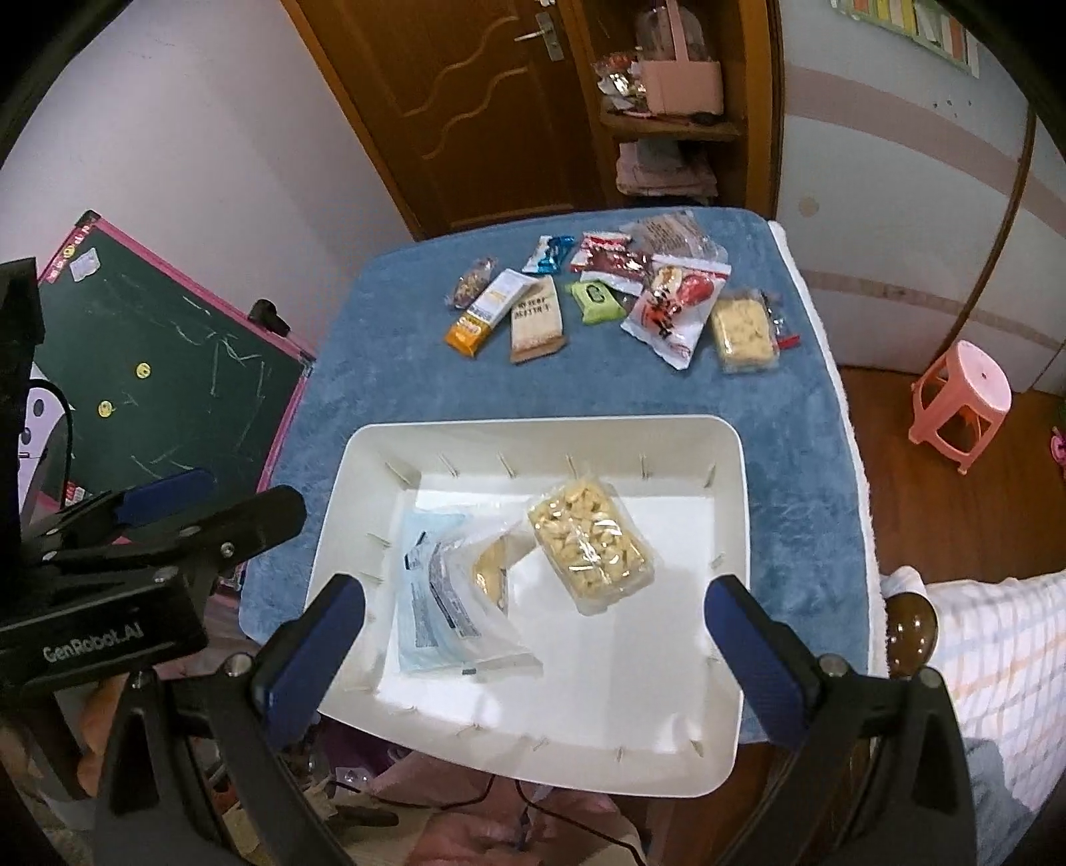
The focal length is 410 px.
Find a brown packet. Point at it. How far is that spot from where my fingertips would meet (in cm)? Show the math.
Where the fingertips would meet: pixel (537, 570), depth ≈ 12.9 cm
Brown packet: pixel (534, 317), depth ≈ 44.9 cm
Forward = object depth − fingertip depth = 44.9 − 12.9 = 32.0 cm
Right of the fingertips ≈ 0.0 cm
Down from the fingertips ≈ -19.8 cm
Total distance = √(forward² + right² + down²) = √(32.0² + 0.0² + (-19.8)²) = 37.6 cm
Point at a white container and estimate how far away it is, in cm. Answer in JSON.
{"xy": [634, 701], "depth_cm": 26.5}
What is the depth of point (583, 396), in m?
0.399
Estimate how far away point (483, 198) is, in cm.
141.2
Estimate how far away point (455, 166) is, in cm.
126.8
